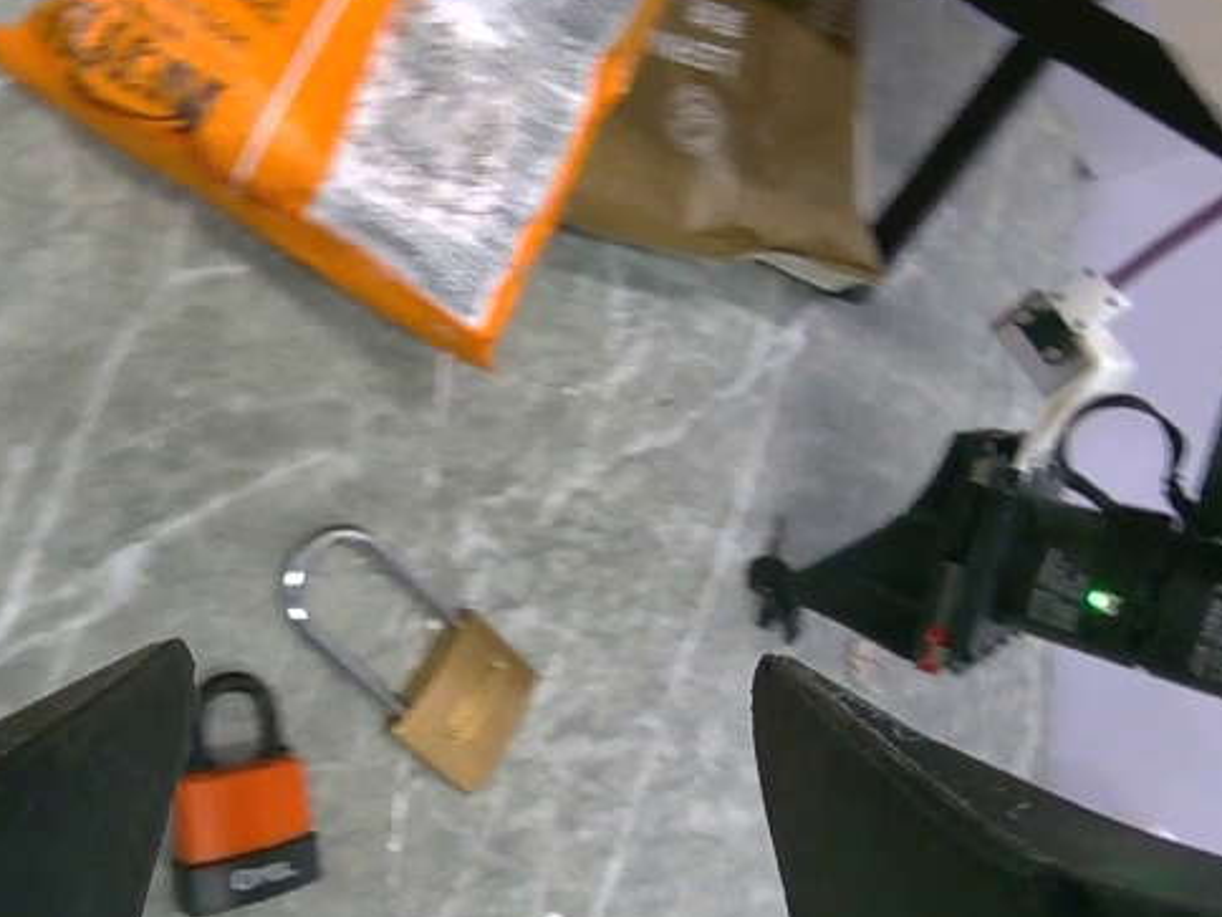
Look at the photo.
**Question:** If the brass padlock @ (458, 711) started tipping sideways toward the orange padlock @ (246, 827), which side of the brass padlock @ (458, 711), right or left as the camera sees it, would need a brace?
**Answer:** left

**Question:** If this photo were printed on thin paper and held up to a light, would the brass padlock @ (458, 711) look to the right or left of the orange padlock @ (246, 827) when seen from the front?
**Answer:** right

